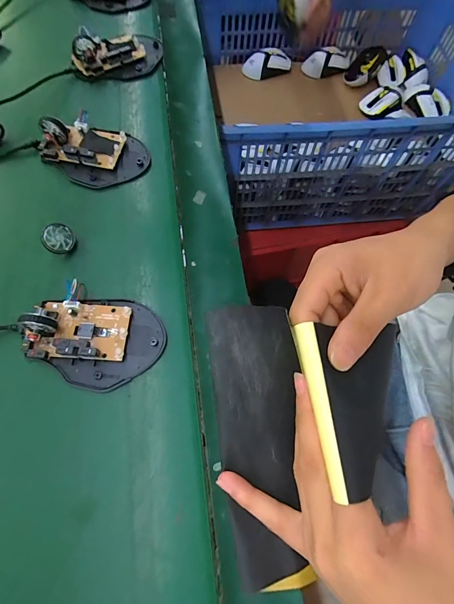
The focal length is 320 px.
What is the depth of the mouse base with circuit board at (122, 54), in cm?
38.1
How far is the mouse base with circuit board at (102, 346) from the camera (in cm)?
24.9
